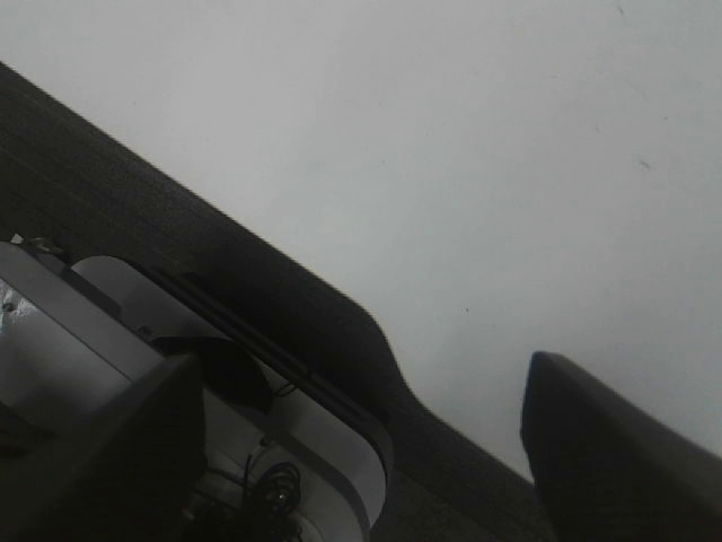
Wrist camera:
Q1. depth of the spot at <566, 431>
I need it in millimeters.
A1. About 100 millimeters from the camera.

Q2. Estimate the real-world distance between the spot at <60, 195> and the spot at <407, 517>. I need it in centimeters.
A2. Around 104.5 centimeters, point to point.

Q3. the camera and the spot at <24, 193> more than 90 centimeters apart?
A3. Yes

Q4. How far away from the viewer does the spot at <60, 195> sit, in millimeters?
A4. The camera is 1302 millimeters from the spot at <60, 195>.

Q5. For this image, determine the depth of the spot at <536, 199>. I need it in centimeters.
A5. 29.0 centimeters.

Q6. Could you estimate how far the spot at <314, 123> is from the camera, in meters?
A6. 0.314 meters, roughly.

